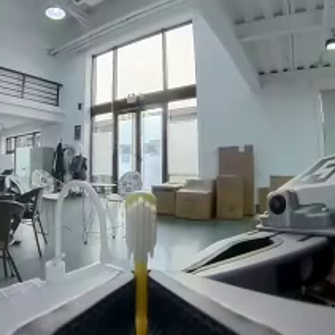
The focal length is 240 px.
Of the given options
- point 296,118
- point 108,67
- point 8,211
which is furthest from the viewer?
point 108,67

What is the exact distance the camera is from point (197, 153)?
17.281ft

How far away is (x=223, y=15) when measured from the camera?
208.2cm

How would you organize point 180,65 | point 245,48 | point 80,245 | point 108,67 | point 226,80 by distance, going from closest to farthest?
point 80,245 → point 245,48 → point 226,80 → point 180,65 → point 108,67

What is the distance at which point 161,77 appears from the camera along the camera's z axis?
18.307ft

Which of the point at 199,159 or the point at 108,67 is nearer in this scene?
the point at 199,159

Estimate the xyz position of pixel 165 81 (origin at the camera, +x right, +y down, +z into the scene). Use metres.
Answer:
(-0.012, -2.039, 5.509)

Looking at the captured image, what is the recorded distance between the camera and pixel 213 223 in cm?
373.7

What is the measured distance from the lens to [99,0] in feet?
16.661

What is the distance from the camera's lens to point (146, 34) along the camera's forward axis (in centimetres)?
565.3

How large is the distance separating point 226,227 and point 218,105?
2.427 meters

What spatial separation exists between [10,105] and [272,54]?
610.0 centimetres

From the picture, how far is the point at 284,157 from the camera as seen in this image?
4155 millimetres

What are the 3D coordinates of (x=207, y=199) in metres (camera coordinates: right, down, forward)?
(0.658, 0.526, 3.981)

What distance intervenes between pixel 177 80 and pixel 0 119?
5.023 metres

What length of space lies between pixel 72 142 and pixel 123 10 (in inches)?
154.39

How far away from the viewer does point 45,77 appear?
6.384 m

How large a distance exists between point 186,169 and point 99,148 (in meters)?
2.733

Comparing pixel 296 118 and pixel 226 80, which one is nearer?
pixel 296 118

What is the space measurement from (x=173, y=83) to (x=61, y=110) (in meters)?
3.719

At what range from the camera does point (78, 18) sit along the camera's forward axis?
5428 millimetres

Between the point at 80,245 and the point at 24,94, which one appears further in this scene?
the point at 24,94

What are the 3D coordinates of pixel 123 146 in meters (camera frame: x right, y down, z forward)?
(-1.165, -0.541, 6.220)
